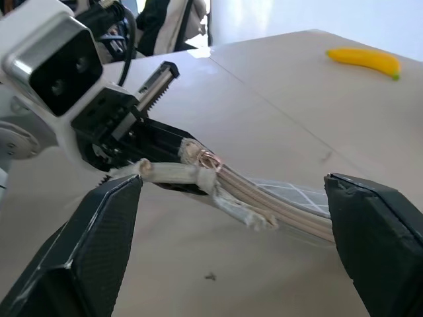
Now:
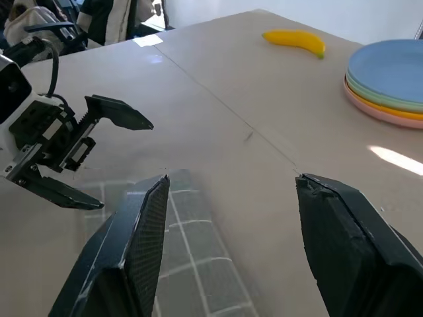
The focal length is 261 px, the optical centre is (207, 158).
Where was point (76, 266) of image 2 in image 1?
on the gripper
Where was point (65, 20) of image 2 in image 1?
[115, 34]
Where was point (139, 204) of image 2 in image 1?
on the gripper
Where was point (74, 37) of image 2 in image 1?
[122, 51]
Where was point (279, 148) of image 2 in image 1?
[364, 173]
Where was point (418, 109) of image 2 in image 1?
out of view
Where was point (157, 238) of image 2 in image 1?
on the gripper
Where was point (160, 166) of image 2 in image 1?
hidden
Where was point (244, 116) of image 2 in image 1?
[316, 134]
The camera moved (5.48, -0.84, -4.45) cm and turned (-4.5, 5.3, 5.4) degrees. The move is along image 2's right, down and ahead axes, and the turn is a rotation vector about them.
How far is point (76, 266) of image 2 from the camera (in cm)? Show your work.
Match in image 1: it moves with the camera, so can't triangulate
Estimated depth ≈ 6.0 cm
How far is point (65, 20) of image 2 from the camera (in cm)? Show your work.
Match in image 1: (115, 34)
Lens distortion: small
Corrected for the turn = (115, 34) rotated by (4.5, -5.3, -5.4) degrees = (69, 13)
Disparity in y = 13 − 20 = -7 px, too small to triangulate
Estimated depth ≈ 118.2 cm
